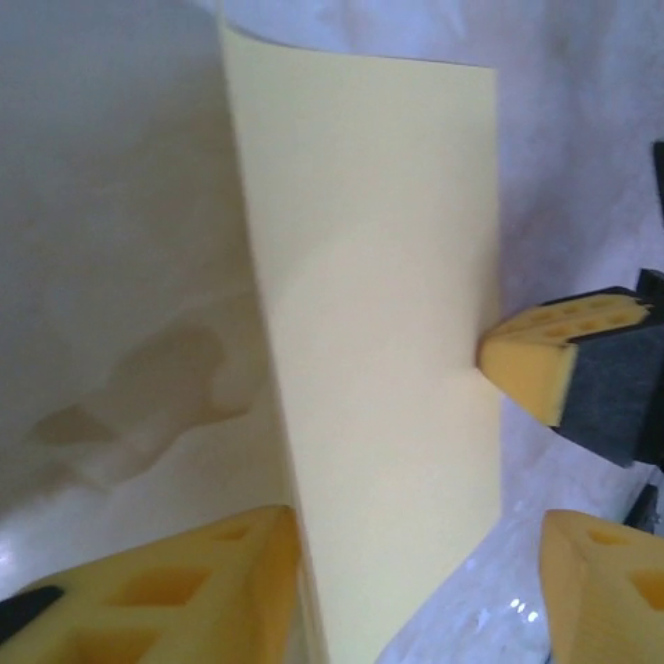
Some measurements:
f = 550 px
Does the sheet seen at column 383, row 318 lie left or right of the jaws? Left.
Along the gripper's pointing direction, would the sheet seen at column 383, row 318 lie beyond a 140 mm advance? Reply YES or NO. NO.
